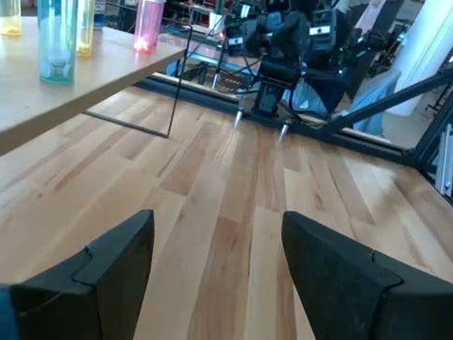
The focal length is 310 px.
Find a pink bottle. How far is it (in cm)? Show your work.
Position in the image: (149, 18)
Opposite edges: (136, 23), (160, 27)
Span in the image = sqrt((160 - 136)**2 + (27 - 23)**2) = 24 px
True span ~ 2.8 cm
Depth = focal length * true span / span in the image = 310 * 2.8 / 24 = 36.2 cm
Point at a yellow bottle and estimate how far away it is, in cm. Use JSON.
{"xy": [7, 28], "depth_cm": 28.9}
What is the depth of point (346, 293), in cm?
7.0
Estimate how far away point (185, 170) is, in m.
0.443
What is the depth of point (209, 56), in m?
1.701
